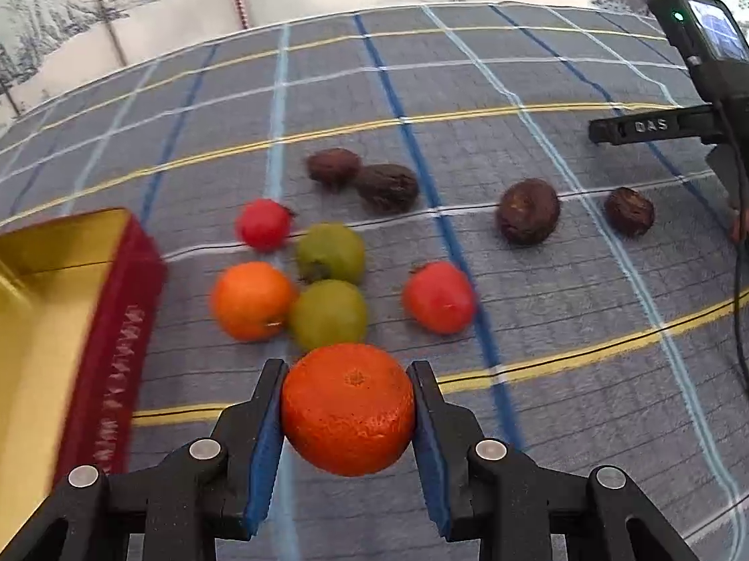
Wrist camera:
In a nearest-first ordering of the large orange fruit located at <345, 398> and the red fruit located at <438, 295> by distance from the camera, would placing the red fruit located at <438, 295> first be wrong or correct? -> wrong
If each object's y is its pixel distance from the top edge of the image, which is nearer zero, the large orange fruit located at <345, 398> or the red fruit located at <438, 295>? -> the red fruit
If you cropped rows off the bottom of the photo one at a time, which of the red fruit located at <438, 295> or the large orange fruit located at <345, 398> would disappear first? -> the large orange fruit
